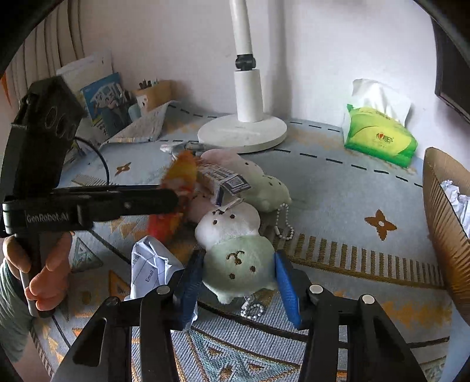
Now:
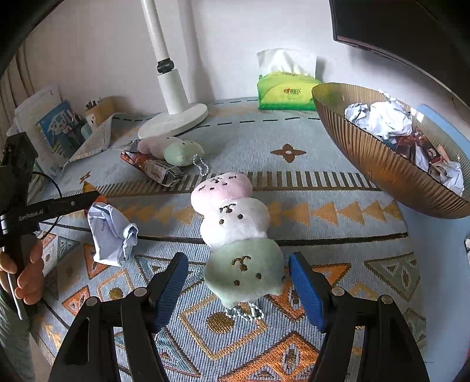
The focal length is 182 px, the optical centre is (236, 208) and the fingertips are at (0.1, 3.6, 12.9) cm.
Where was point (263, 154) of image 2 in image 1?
[357, 220]
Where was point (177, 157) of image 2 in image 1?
[261, 202]
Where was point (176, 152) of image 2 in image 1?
[259, 192]
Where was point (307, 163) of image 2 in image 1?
[398, 244]
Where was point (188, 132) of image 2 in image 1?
[264, 154]
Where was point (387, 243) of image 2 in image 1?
[423, 349]
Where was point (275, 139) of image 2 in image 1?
[367, 199]
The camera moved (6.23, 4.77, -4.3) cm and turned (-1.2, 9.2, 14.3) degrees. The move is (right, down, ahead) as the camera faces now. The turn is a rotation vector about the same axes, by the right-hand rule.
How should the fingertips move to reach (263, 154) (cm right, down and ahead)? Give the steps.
In image 1: (357, 220)
Lens distortion: too large to triangulate
Depth ≈ 21.7 cm
Right of the camera ≈ 3.4 cm
Down from the camera ≈ -6.6 cm
From the fingertips = (right, down, depth) - fingertips = (3.4, -6.6, 21.7) - (0.1, 3.6, 12.9) = (3.3, -10.2, 8.8) cm
Is that point where the fingertips would close? no
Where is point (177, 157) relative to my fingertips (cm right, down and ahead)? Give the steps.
In image 1: (261, 202)
Lens distortion: too large to triangulate
Depth ≈ 19.9 cm
Right of the camera ≈ -6.9 cm
Down from the camera ≈ -5.9 cm
From the fingertips = (right, down, depth) - fingertips = (-6.9, -5.9, 19.9) - (0.1, 3.6, 12.9) = (-7.0, -9.5, 7.0) cm
Is that point where the fingertips would close? no
